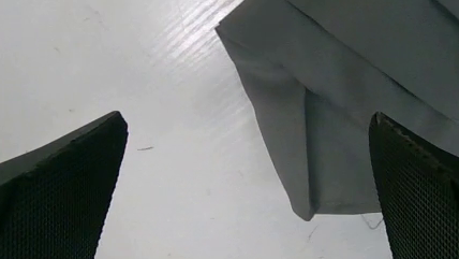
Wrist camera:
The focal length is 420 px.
Question: Fingertips: closer than 57 mm to the grey skirt?
1: Yes
2: No
Answer: 2

